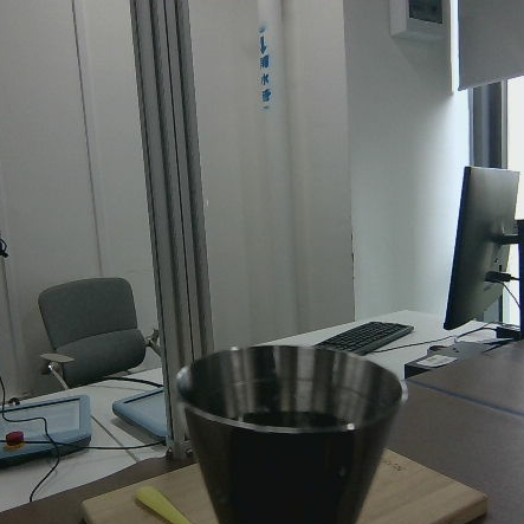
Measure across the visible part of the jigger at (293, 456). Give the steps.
Actual size ≈ 3.6 cm
Edges: (196, 456), (380, 456)
Apparent size = 380 − 196 = 184 px
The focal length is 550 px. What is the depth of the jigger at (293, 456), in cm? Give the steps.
Distance from the camera = focal length × actual size / apparent size = 550 × 3.6 / 184 = 10.8 cm
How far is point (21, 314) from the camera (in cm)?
239.7
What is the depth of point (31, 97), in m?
2.348
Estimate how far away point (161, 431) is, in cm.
95.8
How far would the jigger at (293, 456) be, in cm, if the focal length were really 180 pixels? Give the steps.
Distance from the camera = focal length × actual size / apparent size = 180 × 3.6 / 184 = 3.5 cm
